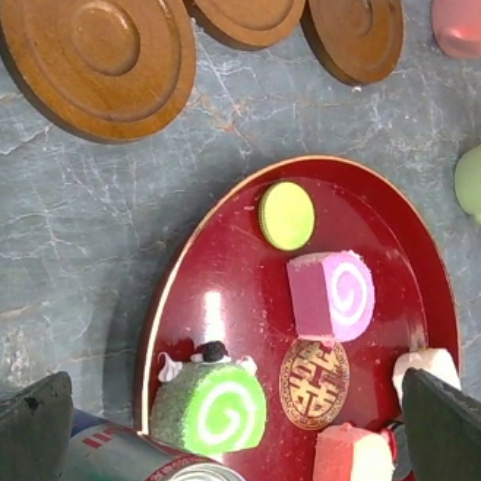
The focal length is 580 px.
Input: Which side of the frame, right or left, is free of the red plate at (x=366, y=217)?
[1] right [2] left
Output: [2] left
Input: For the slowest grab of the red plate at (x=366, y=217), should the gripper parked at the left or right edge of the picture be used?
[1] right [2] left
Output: [2] left
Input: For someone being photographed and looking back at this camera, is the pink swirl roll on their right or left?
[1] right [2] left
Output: [2] left
